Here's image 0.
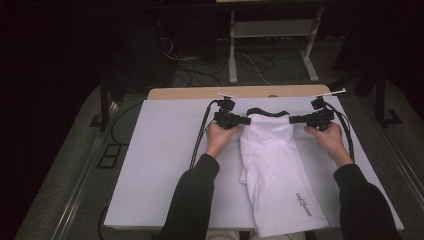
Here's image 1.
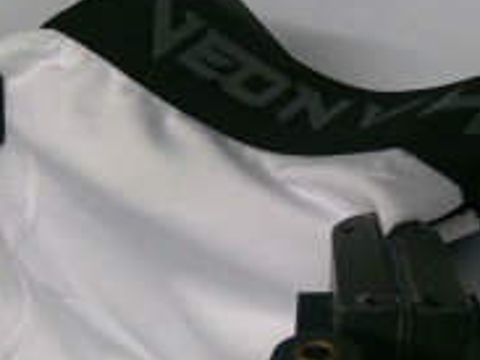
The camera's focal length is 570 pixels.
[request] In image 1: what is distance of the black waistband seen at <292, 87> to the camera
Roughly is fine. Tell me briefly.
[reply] About 18 centimeters from the camera.
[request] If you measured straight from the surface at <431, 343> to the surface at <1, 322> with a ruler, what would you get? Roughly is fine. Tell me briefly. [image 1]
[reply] Roughly 20 centimeters in a straight line.
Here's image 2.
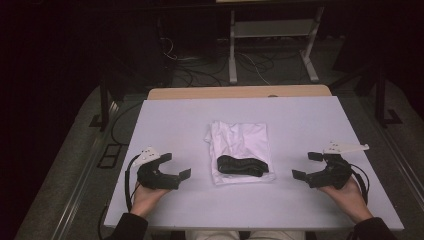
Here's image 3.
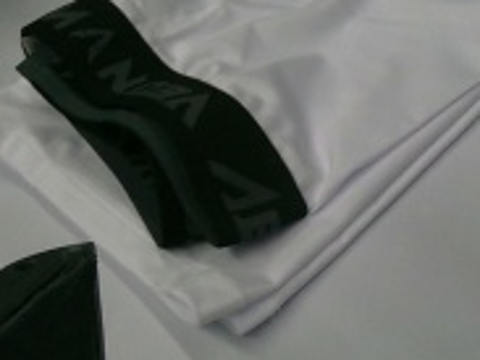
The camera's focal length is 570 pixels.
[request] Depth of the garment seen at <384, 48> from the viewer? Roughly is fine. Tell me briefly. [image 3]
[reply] The depth is 25 centimeters.
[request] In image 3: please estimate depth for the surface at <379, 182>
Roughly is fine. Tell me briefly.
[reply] Depth: 20 centimeters.
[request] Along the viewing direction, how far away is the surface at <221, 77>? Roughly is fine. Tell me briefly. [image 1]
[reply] The depth is 18 centimeters.
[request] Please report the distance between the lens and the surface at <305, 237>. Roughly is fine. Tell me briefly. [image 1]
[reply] It's 13 centimeters away.
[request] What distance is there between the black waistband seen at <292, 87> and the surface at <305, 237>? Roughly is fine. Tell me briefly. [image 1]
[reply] I'd say 6 centimeters.
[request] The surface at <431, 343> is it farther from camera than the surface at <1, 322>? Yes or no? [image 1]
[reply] no
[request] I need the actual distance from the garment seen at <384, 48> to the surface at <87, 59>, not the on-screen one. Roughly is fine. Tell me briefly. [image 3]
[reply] The distance is about 13 centimeters.
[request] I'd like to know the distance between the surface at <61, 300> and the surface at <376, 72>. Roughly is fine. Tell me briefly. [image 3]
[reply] Around 19 centimeters, point to point.
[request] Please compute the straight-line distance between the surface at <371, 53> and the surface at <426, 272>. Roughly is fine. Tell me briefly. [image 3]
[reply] ~12 centimeters
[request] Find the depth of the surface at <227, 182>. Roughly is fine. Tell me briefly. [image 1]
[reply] The depth is 14 centimeters.
